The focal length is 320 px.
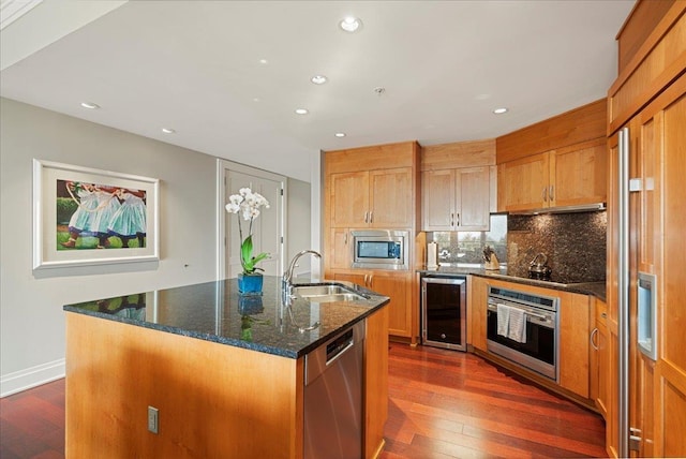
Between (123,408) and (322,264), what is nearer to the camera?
(123,408)

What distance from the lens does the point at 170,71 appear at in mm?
2100

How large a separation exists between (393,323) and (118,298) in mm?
2770

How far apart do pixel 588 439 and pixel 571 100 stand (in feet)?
7.99

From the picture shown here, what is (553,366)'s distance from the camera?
8.50 feet

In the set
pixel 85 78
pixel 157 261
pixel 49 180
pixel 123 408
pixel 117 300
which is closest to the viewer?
pixel 123 408

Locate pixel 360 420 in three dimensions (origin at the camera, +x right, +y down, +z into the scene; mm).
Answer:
(91, 985, 1655)

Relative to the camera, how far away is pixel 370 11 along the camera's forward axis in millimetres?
1535

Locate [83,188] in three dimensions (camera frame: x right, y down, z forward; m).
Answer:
(-2.43, -0.39, 3.00)

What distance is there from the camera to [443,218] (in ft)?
12.7

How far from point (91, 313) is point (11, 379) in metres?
1.90

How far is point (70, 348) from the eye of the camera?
1698mm

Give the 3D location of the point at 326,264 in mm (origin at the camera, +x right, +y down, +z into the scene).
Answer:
(-216, 454, 4188)

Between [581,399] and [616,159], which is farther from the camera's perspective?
[581,399]

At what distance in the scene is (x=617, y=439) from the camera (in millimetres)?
1542

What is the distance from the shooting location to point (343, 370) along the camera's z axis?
4.78 feet

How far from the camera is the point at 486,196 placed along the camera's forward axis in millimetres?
3670

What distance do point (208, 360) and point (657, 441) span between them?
66.9 inches

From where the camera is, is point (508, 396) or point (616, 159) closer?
point (616, 159)

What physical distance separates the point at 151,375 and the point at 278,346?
0.74 meters

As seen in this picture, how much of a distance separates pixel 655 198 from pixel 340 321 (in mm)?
1294

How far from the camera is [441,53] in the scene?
1892mm

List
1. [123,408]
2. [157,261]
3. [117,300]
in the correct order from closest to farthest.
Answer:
1. [123,408]
2. [117,300]
3. [157,261]
